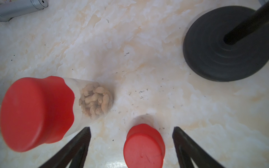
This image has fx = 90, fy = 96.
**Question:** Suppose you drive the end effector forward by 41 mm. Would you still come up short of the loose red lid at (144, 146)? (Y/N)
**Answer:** N

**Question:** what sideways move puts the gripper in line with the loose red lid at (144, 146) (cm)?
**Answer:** 1.9 to the right

